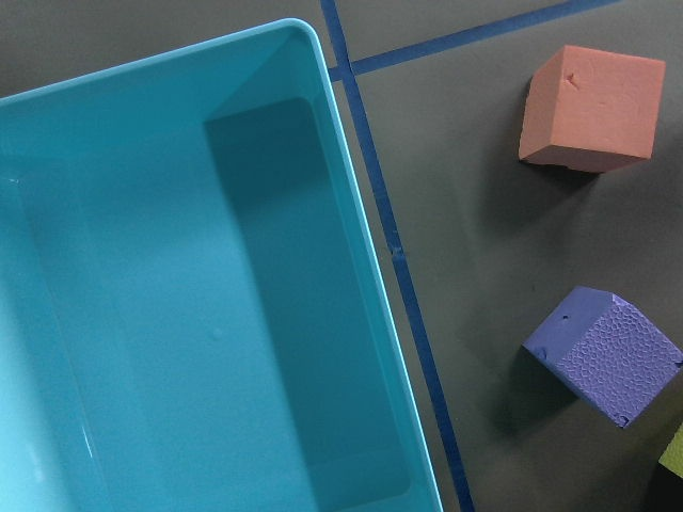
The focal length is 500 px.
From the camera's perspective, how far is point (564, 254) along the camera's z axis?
363 mm

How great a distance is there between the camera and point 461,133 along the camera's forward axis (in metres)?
0.359

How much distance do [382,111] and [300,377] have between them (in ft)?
0.665

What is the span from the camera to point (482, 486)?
1.218 feet

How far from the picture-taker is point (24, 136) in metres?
0.303

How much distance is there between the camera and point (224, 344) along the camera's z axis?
365 millimetres

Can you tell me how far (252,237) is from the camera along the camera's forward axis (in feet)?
1.184

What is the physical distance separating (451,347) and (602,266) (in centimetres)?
12.5

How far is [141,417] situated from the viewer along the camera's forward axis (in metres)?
0.367

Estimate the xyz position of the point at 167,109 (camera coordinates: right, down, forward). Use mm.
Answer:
(-113, -97, 320)

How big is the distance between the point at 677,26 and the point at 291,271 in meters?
0.331

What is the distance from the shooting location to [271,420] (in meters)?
0.367

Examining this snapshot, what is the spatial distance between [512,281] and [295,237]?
16.3 cm

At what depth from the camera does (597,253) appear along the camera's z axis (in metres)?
0.363

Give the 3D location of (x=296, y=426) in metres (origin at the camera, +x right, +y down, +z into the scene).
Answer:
(-0.034, 0.124, 0.368)

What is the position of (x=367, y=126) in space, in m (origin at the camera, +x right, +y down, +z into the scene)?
(0.019, -0.096, 0.359)

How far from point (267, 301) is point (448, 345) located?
137 mm

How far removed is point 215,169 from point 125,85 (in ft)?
0.314
